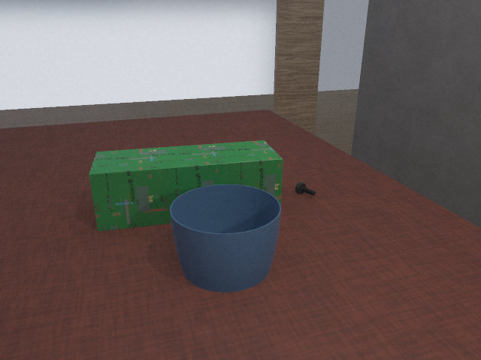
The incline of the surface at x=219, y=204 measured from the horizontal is 86 deg.
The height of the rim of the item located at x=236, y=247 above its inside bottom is 7 cm.
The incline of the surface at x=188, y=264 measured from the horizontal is 81 deg.
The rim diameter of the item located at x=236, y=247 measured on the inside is 12 cm.
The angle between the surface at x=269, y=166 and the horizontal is 90 deg.
